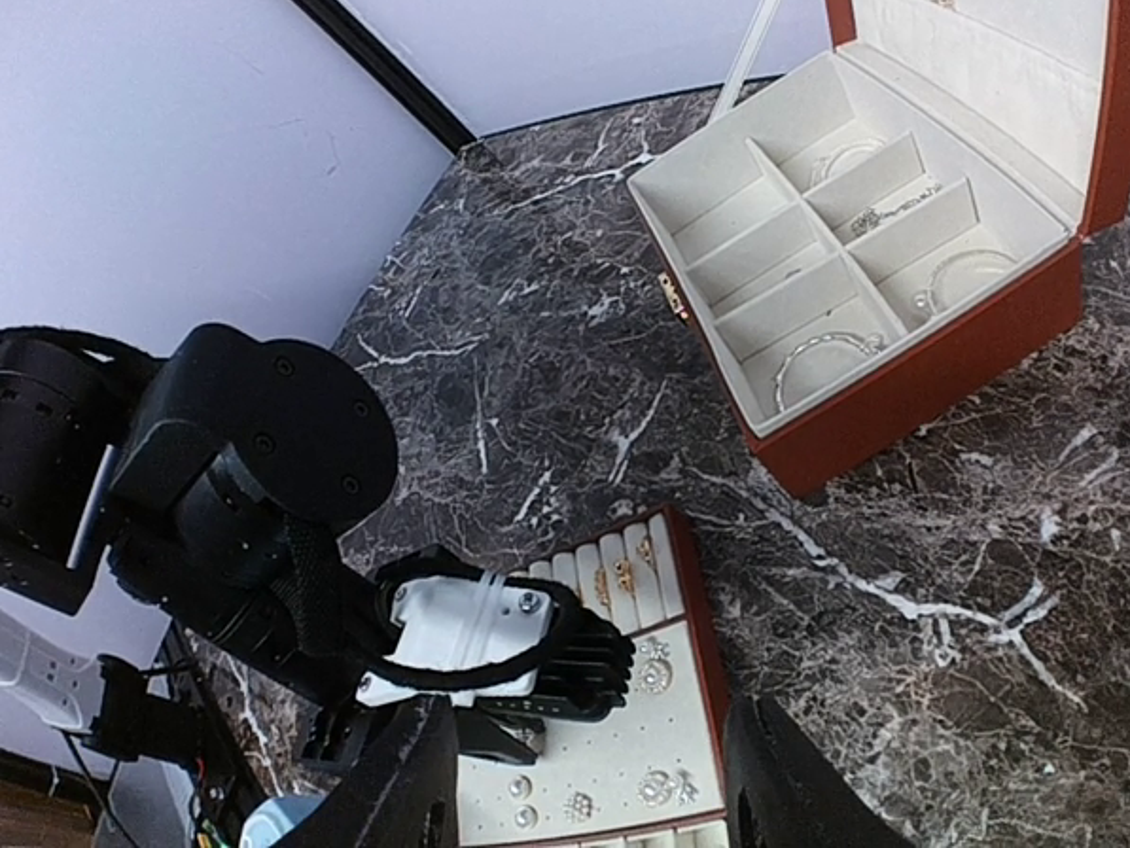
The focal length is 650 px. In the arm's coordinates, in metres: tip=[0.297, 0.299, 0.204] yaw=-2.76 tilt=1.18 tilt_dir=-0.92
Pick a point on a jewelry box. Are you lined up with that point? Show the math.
Jewelry box: pixel (949, 146)
Spot straight below the gripper: (851, 760)
Gap right in the image ≈ 0.134 m
Gap up in the image ≈ 0.261 m
Image right, in the arm's axes = (cos(yaw), sin(yaw)) = (cos(-2.76), sin(-2.76)) = (-0.928, -0.372)
Image up, in the arm's axes = (-sin(yaw), cos(yaw)) = (0.372, -0.928)
Move = gap right × image right + gap up × image up = 0.134 × (-0.928, -0.372) + 0.261 × (0.372, -0.928) = (-0.027, -0.292) m
Target = tip + move = (0.297, 0.299) + (-0.027, -0.292) = (0.270, 0.007) m
Length of the move = √((-0.027)² + (-0.292)²) = 0.293 m
Lined up (within 0.02 m)? 0.293 ≥ 0.02, so no
